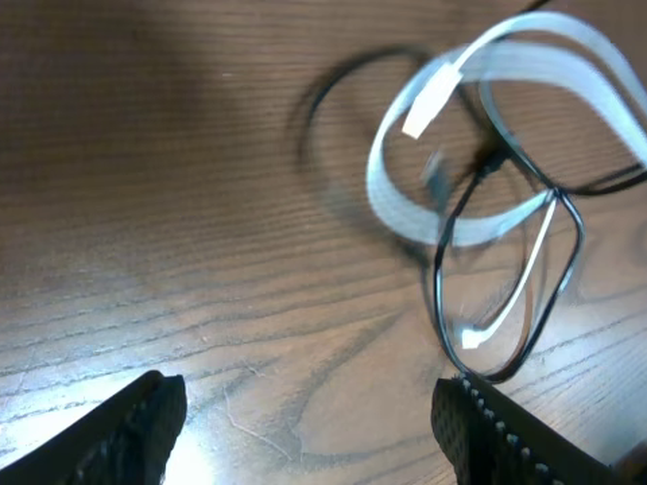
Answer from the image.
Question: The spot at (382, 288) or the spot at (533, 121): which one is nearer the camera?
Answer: The spot at (382, 288)

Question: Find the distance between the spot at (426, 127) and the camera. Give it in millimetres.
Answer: 244mm

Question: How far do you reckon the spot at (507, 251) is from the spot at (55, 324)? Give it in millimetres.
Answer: 250mm

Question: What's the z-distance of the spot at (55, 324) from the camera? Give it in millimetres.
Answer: 155mm

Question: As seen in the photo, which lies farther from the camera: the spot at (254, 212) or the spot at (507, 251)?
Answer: The spot at (507, 251)

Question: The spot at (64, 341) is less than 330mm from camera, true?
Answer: Yes

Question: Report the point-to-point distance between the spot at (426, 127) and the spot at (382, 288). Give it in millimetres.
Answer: 93mm

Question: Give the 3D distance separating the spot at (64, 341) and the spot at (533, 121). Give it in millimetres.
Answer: 293mm

